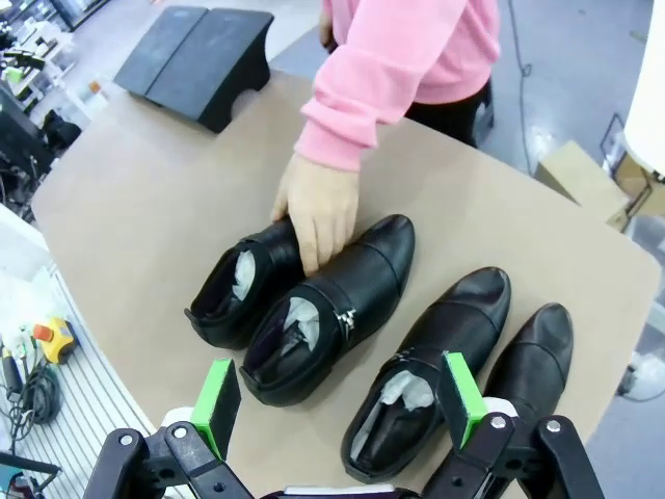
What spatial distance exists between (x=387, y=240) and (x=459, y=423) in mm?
348

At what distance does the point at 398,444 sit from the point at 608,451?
1172 mm

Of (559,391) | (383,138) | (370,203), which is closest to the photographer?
(559,391)

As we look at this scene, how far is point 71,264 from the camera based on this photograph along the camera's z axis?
2.032ft

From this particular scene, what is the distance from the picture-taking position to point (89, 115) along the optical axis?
7.714 ft

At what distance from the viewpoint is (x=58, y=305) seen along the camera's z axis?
0.76 m

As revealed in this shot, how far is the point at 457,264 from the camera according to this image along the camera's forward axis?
450 millimetres

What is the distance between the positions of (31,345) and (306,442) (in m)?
0.73

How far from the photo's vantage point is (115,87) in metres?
2.49

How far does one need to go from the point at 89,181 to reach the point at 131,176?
144mm

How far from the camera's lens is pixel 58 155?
2327 millimetres

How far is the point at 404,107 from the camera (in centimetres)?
40.2

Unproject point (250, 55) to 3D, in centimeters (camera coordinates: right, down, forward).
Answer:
(-14.6, -36.4, 60.0)

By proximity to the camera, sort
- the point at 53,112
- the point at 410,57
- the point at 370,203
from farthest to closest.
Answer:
the point at 53,112, the point at 370,203, the point at 410,57

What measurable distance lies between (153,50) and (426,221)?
73.8 cm

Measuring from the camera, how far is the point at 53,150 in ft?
7.66

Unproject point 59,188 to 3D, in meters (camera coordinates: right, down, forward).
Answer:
(-0.664, -0.170, 0.739)

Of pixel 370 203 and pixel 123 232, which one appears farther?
pixel 123 232

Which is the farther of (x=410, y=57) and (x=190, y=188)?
(x=190, y=188)

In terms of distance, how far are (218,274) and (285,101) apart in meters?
0.38

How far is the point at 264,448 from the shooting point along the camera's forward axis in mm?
410

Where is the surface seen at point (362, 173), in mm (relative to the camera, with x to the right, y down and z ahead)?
(43, -124, 539)
